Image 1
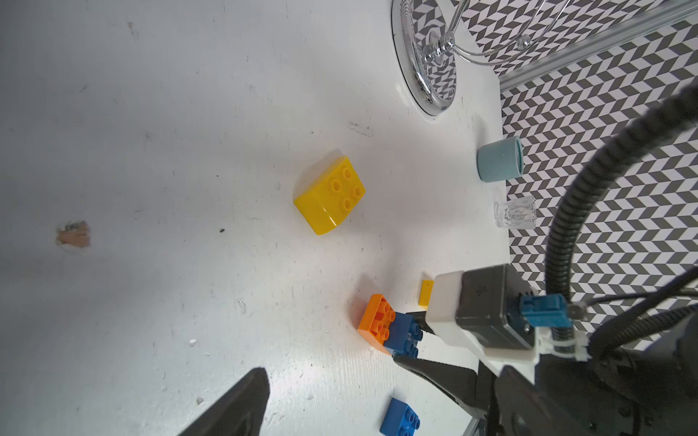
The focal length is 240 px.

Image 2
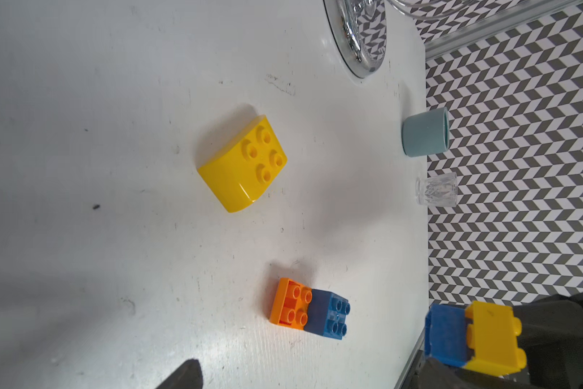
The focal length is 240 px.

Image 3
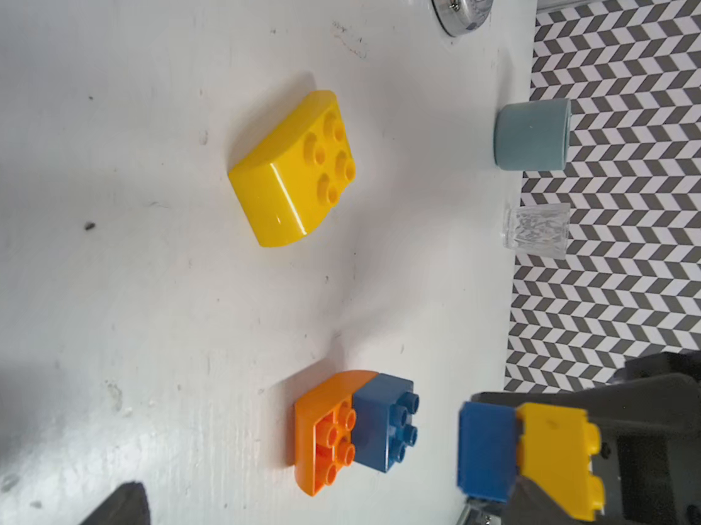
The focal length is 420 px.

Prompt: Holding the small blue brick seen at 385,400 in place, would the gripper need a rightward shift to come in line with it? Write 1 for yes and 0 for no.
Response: 1

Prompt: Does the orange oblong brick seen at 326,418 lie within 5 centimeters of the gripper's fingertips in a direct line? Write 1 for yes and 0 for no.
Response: 0

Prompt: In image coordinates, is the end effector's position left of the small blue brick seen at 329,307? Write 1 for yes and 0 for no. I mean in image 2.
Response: 1

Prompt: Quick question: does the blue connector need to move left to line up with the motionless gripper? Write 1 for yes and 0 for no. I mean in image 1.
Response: 1

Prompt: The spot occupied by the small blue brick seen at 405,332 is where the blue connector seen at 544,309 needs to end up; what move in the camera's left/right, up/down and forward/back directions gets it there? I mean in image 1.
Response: left: 4.7 centimeters, down: 5.1 centimeters, forward: 10.7 centimeters

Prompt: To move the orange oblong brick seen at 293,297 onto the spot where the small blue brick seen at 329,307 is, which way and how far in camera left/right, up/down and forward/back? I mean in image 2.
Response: right: 2.9 centimeters, down: 1.0 centimeters, forward: 0.8 centimeters

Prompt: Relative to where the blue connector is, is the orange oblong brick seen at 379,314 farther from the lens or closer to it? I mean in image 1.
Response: farther

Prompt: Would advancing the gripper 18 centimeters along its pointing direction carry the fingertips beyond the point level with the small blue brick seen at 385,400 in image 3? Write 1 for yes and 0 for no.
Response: 1

